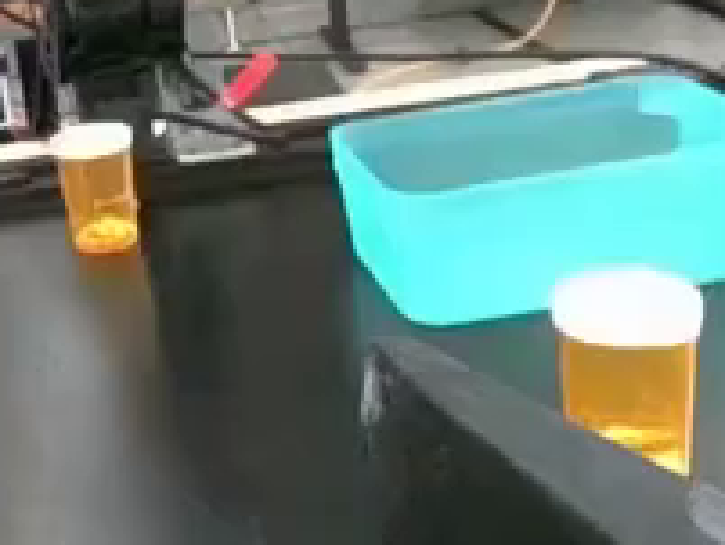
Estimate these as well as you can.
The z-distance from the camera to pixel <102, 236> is 26.0 inches.
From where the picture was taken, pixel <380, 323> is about 22.1 inches away.
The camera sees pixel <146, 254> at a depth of 26.0 inches.
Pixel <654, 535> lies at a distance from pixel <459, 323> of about 18.7 inches.
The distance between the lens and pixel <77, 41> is 27.8 inches.
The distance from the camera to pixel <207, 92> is 31.2 inches.
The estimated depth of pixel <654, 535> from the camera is 3.1 inches.
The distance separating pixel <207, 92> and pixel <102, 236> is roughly 6.8 inches.
